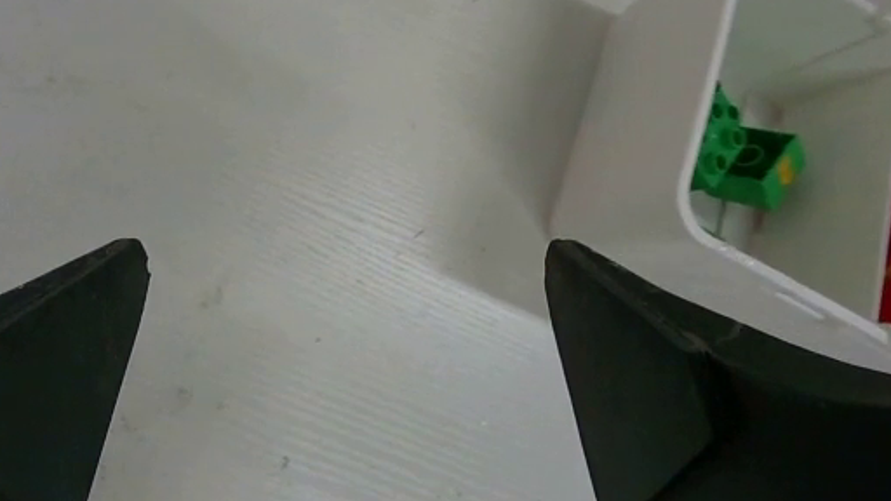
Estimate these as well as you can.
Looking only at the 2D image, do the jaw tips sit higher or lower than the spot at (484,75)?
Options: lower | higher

lower

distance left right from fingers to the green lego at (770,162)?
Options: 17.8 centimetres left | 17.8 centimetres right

17.8 centimetres right

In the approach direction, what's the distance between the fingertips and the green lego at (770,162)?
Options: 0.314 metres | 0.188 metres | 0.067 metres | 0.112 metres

0.112 metres

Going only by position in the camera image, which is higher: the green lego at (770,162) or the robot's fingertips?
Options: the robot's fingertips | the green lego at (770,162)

the green lego at (770,162)

